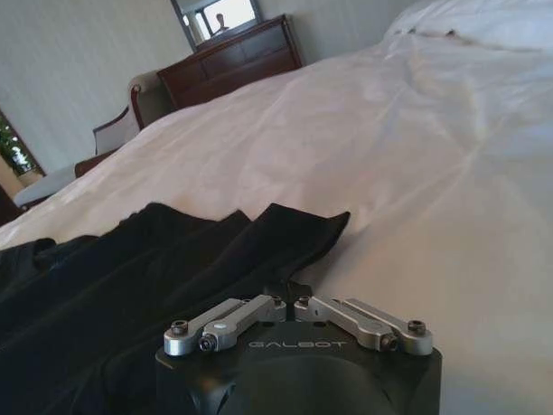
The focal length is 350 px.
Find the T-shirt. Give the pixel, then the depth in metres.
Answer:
(164, 271), 0.287 metres

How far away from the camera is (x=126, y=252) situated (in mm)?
349

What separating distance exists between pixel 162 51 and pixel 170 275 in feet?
11.439

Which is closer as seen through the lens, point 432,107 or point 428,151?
point 428,151

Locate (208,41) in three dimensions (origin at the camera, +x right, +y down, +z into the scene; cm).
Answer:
(-61.4, -149.2, 315.1)

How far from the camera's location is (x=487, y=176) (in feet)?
0.782

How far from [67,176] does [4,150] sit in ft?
6.621

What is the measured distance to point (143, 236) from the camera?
366 millimetres

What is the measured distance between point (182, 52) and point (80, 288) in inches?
132.52

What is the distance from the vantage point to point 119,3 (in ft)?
10.212

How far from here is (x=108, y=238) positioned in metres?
0.363

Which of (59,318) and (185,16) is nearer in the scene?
(59,318)

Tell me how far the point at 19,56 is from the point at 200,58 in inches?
82.12

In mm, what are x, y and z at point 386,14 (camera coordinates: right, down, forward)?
(905, -1599, 2933)

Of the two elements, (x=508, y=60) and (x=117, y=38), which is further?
(x=117, y=38)

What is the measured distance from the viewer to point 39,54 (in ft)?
11.212

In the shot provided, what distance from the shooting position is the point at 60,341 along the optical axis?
245 mm

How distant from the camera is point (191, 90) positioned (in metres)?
2.945
